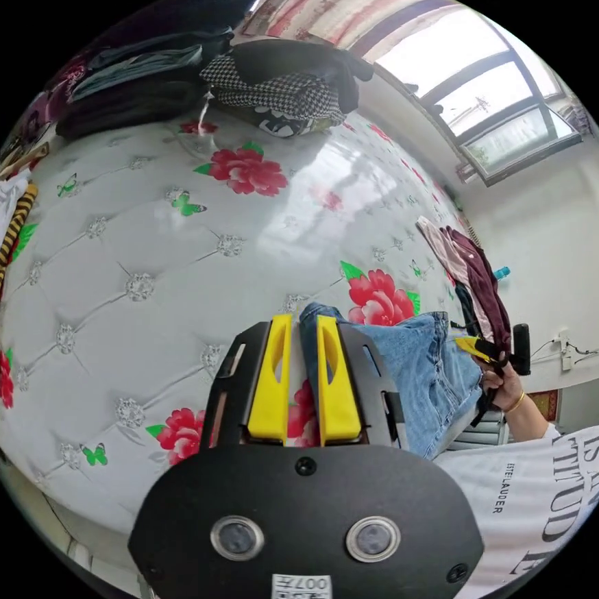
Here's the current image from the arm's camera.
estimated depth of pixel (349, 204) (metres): 0.40
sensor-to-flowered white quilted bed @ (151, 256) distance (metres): 0.19
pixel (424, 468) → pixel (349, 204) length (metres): 0.45
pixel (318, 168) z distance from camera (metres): 0.40
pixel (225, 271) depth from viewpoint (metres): 0.22
